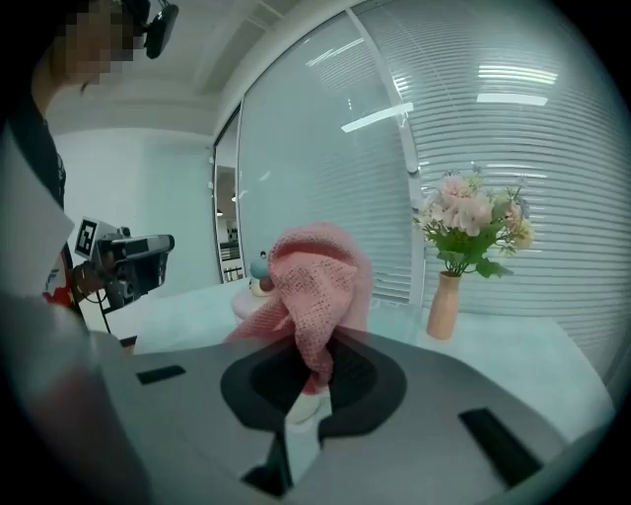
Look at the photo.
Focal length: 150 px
closest to lens, pixel [215, 337] or the vase seen at [443, 305] = the vase seen at [443, 305]
distance between the vase seen at [443, 305] and pixel [218, 149] = 2.537 m
nearest to cam (pixel [432, 340]|pixel [398, 135]) = pixel [432, 340]
distance from pixel [215, 337] to pixel [449, 214] = 0.487 m
pixel [440, 200] range from camera = 0.172 m
